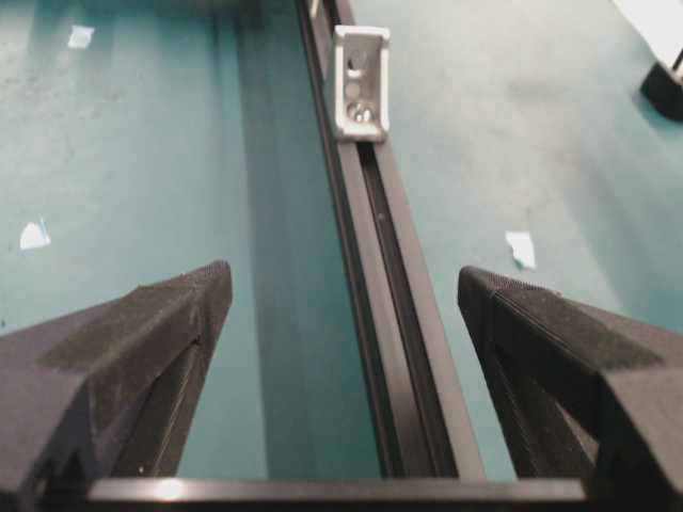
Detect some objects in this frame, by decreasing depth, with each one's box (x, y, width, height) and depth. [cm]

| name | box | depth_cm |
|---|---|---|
| white paper scrap | [67, 25, 28, 24] | 31.4 |
| white paper scrap | [505, 231, 31, 38] | 26.6 |
| silver metal bracket | [325, 26, 65, 116] | 24.2 |
| white paper scrap | [19, 219, 32, 32] | 22.9 |

